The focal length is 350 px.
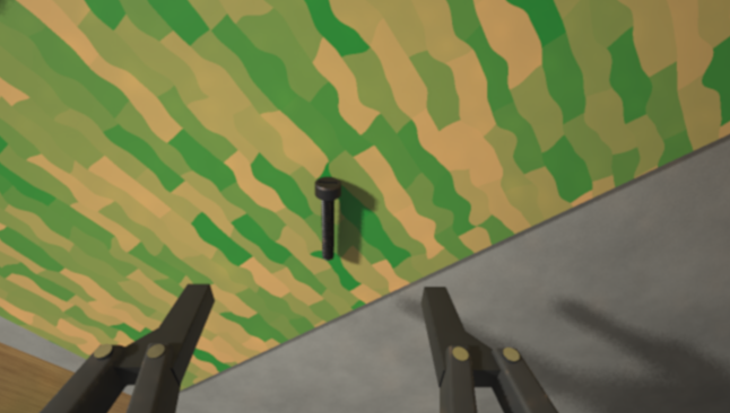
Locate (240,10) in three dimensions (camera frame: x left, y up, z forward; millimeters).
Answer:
(42, 65, 119)

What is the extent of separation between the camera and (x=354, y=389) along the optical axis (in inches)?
10.07

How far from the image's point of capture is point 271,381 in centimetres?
25.0

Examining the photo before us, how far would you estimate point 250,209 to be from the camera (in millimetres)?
163

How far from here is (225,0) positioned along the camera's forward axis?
11.8 centimetres

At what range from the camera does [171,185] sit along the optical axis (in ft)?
0.510

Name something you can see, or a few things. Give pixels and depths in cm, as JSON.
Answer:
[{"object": "bolt", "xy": [328, 194], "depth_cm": 14.6}]

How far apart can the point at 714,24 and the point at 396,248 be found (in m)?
0.140

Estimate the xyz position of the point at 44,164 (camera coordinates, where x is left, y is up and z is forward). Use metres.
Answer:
(0.139, 0.018, 0.149)

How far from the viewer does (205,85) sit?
0.132 metres

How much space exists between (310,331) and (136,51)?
16.9cm

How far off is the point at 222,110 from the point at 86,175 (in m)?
0.073

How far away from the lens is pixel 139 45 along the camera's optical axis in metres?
0.125

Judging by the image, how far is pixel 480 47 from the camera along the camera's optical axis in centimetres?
12.7
